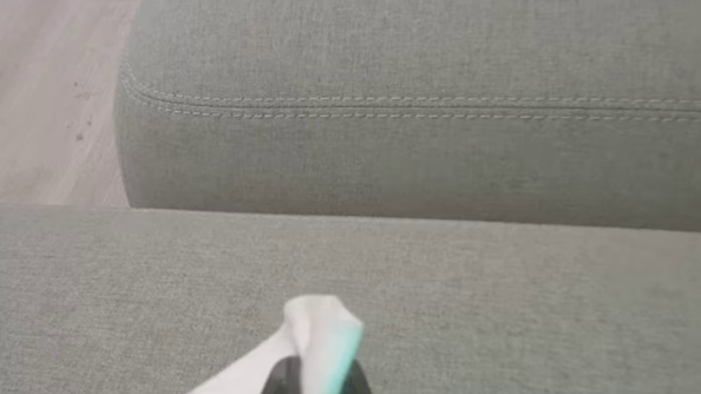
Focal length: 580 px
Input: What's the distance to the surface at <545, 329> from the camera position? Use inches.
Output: Looks like 7.5 in.
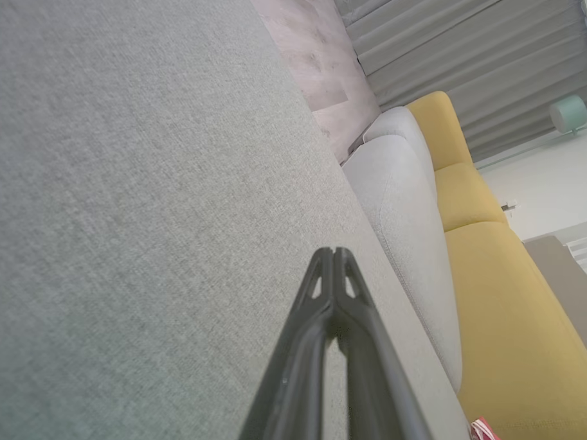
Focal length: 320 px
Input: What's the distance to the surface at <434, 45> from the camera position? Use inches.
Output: Looks like 120.1 in.
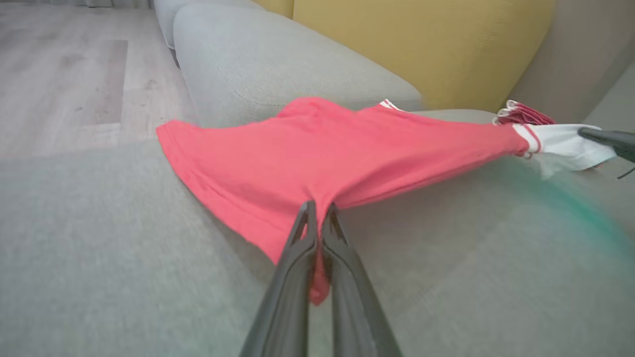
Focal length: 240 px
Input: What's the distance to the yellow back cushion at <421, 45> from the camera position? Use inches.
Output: Looks like 28.4 in.
